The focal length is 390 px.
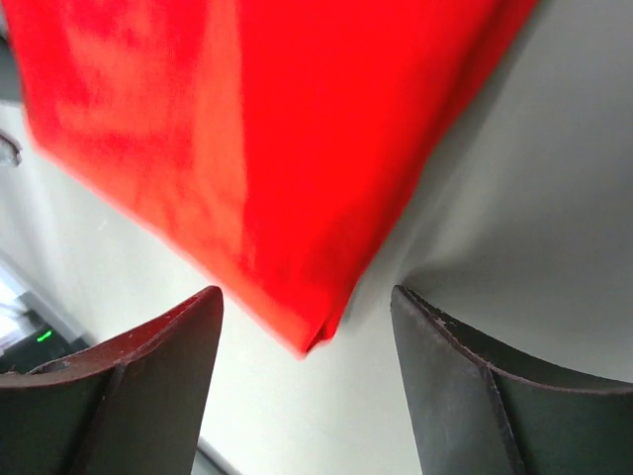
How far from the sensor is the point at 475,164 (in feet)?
0.37

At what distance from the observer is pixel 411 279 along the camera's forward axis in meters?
0.14

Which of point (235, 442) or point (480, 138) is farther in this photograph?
point (235, 442)

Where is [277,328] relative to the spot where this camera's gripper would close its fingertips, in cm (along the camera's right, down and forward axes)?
(-1.4, 2.0, 3.1)

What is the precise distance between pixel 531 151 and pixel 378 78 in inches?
1.79

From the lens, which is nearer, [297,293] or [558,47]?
[558,47]

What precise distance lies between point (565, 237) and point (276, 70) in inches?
3.88

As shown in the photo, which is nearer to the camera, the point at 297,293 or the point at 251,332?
the point at 297,293

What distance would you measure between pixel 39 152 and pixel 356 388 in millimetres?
302

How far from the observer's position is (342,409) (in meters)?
0.21

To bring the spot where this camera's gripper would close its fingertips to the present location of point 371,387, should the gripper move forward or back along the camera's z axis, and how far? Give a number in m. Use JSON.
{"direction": "forward", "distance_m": 0.038}

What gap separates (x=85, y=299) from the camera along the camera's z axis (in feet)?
1.34

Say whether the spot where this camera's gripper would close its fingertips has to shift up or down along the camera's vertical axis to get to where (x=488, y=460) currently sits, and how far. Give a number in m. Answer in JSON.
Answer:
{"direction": "down", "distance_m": 0.020}

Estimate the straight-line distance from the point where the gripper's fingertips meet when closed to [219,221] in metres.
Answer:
0.05

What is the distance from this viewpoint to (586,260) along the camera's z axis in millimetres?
106

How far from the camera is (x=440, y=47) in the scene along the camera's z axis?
0.310 ft

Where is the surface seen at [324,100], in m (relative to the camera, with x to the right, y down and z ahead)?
(0.003, -0.043, 0.117)

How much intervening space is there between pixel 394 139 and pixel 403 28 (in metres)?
0.03

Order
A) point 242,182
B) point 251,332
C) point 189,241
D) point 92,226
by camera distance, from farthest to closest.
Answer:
point 92,226, point 251,332, point 189,241, point 242,182

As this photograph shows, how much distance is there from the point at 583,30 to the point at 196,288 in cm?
22.7

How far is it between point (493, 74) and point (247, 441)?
31.8 centimetres

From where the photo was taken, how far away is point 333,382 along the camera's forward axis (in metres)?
0.20

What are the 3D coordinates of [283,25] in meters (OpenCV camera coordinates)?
(-0.010, -0.063, 0.113)

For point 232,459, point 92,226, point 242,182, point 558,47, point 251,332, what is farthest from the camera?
point 232,459

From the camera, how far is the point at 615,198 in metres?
0.10

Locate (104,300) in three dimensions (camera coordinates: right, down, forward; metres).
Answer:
(-0.206, 0.058, 0.374)

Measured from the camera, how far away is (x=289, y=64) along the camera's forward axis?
0.388ft
